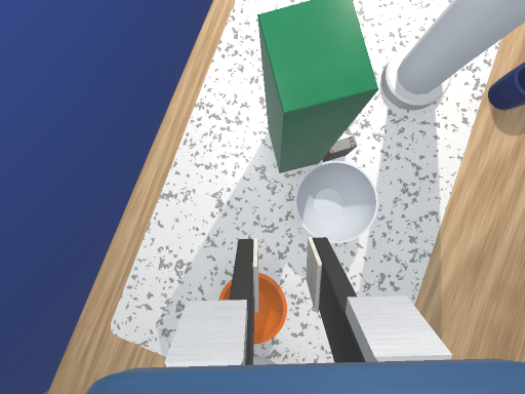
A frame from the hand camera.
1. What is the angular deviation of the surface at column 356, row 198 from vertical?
39 deg
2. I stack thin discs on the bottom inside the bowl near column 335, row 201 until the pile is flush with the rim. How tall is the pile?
4.6 cm
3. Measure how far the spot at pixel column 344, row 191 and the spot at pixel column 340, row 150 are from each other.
6.6 cm
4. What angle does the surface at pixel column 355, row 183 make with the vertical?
32 deg
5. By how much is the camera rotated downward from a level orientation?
85 deg
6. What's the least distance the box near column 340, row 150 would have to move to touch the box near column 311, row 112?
0.6 cm
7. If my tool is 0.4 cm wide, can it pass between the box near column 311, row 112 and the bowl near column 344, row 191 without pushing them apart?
yes
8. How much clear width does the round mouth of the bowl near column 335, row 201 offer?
9.9 cm
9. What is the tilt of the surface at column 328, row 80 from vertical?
90 deg
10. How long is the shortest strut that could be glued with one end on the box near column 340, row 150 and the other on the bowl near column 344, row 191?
0.9 cm
